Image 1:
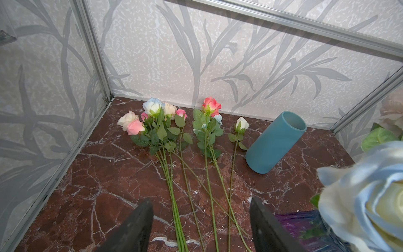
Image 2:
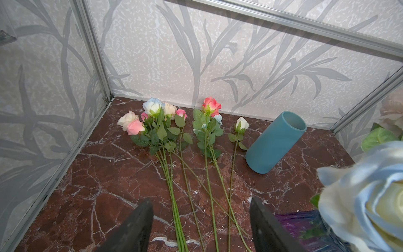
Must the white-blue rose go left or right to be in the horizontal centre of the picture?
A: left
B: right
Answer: A
